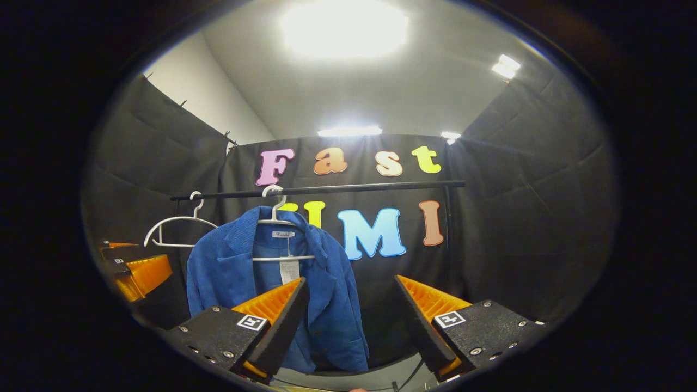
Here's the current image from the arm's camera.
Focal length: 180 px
The blue jacket @ (228, 272) is less than 50 centimetres from camera, true? (yes/no)
yes
I'd like the distance from the camera to the point at (240, 263). (Unit: cm)
Its depth is about 26.9 centimetres.
Can you tell how far the point at (290, 79) is from the camera in cm?
Estimated at 149.5 centimetres.
Which has the larger distance to the camera, the point at (291, 116) or the point at (424, 133)?
I'd go with the point at (424, 133).
Which one is closer up, the point at (239, 148) or the point at (293, 266)?
That would be the point at (293, 266).
Estimate how far the blue jacket @ (228, 272) lies from the point at (293, 266) in the physical scene. (Unit: cm)
roughly 16.2 centimetres
Based on this photo, what's the distance between the point at (291, 116) and the point at (424, 133) in cm?
It's about 221.5 centimetres.
What's the depth of the point at (225, 240) in this frame in cm?
27.3 centimetres.
